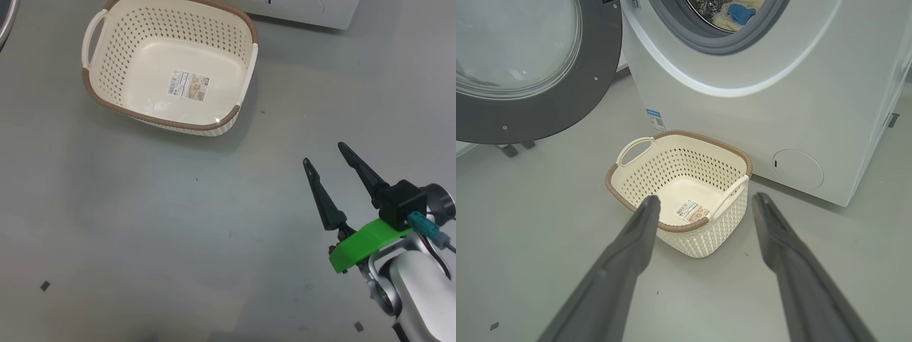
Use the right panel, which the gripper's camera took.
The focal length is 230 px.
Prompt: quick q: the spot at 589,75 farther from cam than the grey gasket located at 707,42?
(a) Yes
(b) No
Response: a

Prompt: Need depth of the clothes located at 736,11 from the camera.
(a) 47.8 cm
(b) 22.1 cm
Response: a

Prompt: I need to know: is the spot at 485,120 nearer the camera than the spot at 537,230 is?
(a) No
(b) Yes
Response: b

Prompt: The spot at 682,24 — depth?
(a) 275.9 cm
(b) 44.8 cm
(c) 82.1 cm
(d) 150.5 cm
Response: b

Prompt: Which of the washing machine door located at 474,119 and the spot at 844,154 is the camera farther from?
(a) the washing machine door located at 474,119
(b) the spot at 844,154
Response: a

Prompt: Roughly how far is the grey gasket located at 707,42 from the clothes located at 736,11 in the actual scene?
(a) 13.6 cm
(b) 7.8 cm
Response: a

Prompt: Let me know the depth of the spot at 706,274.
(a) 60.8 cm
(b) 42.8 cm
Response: b

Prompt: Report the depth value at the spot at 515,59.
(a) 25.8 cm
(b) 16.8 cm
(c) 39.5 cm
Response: c

